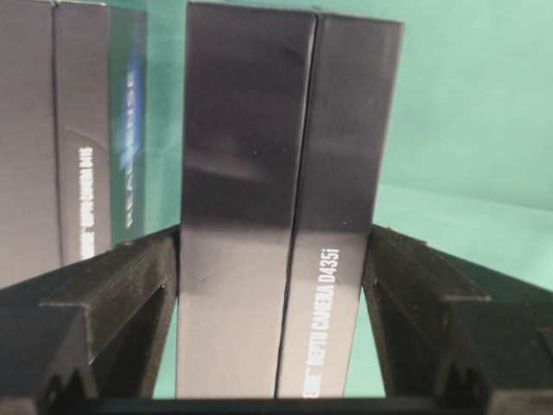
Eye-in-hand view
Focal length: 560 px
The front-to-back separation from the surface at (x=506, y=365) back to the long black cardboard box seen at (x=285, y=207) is 0.066 m.
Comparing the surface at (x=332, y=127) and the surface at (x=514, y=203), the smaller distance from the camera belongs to the surface at (x=332, y=127).
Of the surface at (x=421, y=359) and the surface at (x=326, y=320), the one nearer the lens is the surface at (x=421, y=359).
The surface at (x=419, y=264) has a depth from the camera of 0.116 m.
